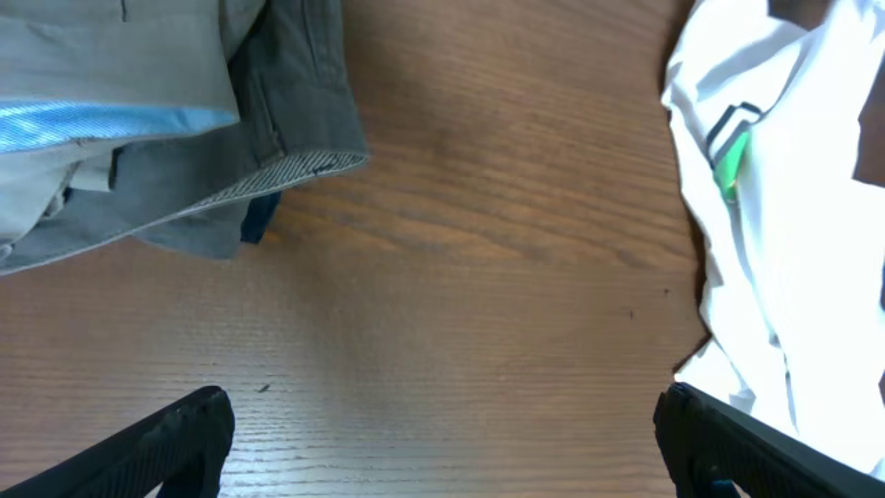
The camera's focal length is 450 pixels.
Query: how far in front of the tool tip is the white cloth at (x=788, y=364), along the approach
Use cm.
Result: 21.0 centimetres
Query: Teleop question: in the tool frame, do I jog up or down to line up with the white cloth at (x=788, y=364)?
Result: down
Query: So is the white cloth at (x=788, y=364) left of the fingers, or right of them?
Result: right
